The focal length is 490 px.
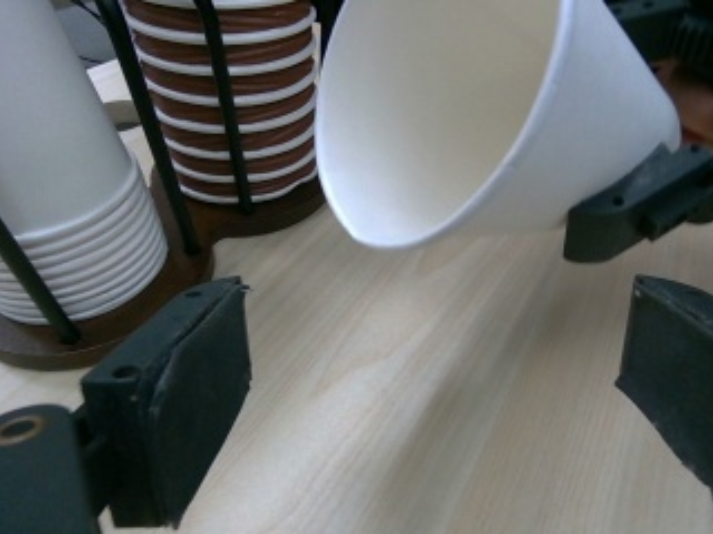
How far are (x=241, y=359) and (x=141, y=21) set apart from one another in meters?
0.181

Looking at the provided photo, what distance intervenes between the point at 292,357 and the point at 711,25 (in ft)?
0.646

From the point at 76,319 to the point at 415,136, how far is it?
0.157 meters

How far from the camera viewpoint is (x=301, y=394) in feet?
0.650

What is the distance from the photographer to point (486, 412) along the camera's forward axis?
0.192 m

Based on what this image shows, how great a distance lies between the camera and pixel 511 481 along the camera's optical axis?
172mm

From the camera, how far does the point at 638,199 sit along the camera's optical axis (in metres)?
0.112

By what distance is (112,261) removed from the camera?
201mm

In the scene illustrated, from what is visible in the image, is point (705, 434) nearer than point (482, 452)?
Yes

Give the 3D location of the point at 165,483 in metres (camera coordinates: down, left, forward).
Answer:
(0.030, 0.026, 0.069)

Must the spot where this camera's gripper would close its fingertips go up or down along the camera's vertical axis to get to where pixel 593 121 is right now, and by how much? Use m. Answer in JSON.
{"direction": "up", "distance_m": 0.037}

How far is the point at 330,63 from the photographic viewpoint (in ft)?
0.436

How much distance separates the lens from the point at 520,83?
0.474 ft

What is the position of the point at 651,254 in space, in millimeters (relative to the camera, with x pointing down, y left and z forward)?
(-7, -170, 263)

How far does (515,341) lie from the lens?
0.717 feet

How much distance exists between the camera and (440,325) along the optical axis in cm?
22.4

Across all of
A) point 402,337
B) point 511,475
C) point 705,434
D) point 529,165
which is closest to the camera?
point 705,434

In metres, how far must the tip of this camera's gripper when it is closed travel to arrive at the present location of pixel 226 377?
0.050

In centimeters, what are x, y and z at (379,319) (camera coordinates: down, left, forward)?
(2.5, -1.1, 22.7)

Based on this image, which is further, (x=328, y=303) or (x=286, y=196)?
(x=286, y=196)

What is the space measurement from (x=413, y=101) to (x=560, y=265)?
15.4cm

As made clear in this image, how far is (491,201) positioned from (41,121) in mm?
150

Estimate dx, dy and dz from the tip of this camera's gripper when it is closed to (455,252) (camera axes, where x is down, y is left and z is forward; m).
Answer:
(-0.015, -0.035, 0.149)

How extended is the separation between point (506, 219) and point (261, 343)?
14.2cm

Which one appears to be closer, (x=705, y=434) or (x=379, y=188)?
(x=705, y=434)

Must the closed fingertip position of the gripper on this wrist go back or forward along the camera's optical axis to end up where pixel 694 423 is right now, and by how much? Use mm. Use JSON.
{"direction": "back", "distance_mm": 47}

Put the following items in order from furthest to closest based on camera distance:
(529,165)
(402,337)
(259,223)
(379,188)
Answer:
(259,223), (402,337), (379,188), (529,165)
